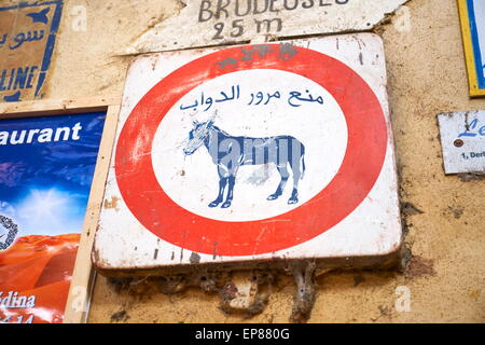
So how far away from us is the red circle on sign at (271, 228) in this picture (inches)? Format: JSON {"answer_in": 52.5}
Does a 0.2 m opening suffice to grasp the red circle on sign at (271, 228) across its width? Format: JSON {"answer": false}
